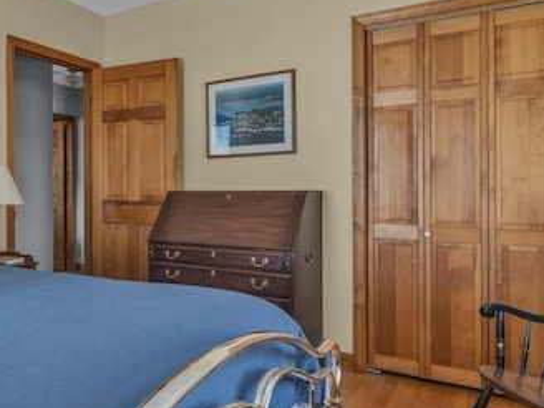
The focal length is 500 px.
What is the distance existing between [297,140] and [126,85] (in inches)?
54.8

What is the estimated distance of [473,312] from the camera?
117 inches

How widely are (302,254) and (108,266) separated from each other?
164 centimetres

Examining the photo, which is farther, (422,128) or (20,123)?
(20,123)

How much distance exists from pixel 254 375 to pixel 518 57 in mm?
2408

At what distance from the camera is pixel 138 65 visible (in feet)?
11.8

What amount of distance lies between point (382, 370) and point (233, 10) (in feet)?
8.27

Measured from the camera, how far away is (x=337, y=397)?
5.09 feet

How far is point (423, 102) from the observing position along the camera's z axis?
3.04 metres

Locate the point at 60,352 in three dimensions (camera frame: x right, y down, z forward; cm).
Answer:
(-43, 30, 96)

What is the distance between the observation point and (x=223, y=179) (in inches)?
139

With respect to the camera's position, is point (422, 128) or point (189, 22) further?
point (189, 22)

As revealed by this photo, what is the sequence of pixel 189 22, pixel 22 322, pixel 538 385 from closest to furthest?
pixel 22 322 → pixel 538 385 → pixel 189 22

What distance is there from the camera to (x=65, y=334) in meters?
1.09

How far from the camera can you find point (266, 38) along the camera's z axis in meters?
3.40

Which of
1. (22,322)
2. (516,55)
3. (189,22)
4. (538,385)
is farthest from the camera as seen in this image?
(189,22)

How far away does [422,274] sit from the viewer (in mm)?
3062

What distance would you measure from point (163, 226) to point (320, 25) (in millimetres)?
1611

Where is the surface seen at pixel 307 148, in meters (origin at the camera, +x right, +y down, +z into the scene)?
(0.20, -0.36, 3.30)

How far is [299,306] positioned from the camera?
9.49 feet

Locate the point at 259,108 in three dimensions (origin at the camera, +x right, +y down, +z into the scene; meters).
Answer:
(-0.10, -0.64, 3.40)

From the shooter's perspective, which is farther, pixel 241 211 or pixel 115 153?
pixel 115 153

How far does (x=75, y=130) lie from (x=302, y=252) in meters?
4.29
